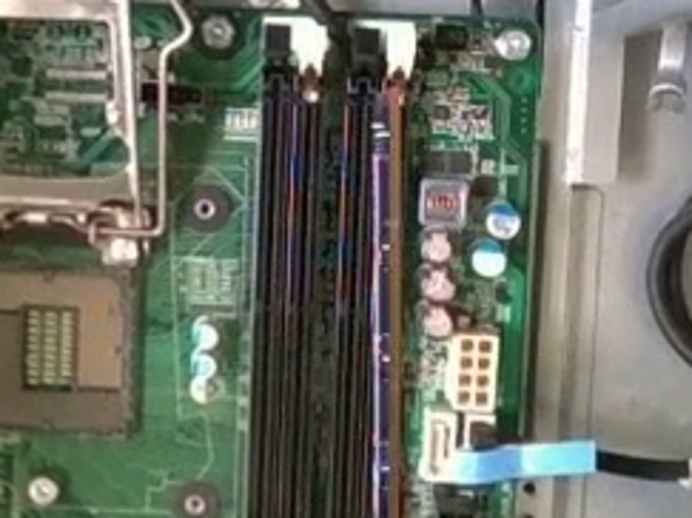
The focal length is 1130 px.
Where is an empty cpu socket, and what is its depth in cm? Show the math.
Pixel: (52, 351)
Endpoints: (51, 271), (51, 431)
Span in the image = 431 - 271 = 160 px
Actual span ≈ 4.0 cm
Depth = focal length * actual span / span in the image = 1130 * 4.0 / 160 = 28.2 cm
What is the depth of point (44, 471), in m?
0.285
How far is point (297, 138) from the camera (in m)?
0.273
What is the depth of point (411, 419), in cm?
27.4
